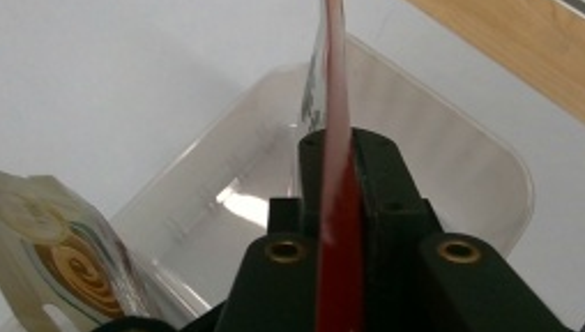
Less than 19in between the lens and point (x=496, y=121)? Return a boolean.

True

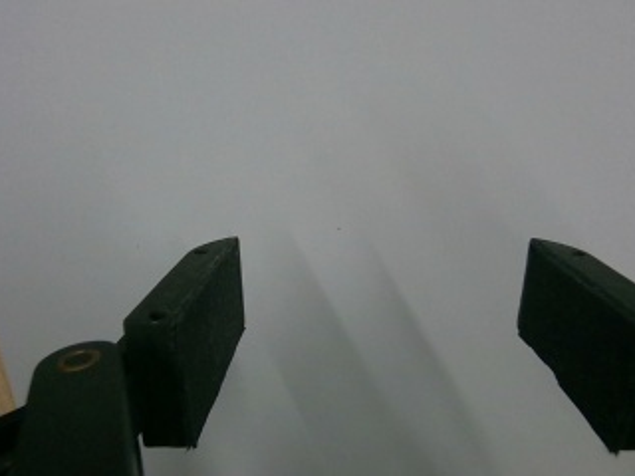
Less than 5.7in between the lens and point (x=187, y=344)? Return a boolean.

True

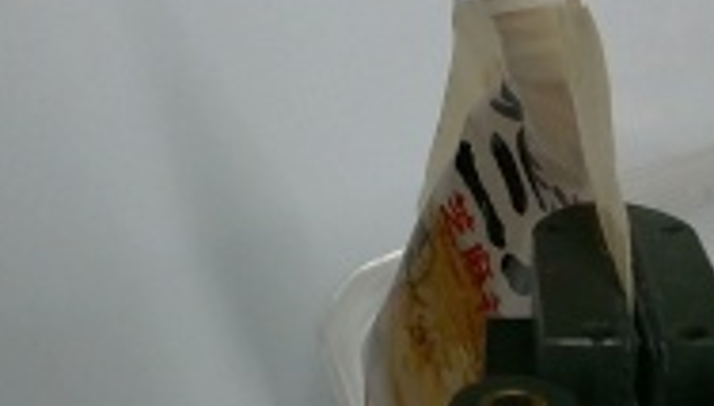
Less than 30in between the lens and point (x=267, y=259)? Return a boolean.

True

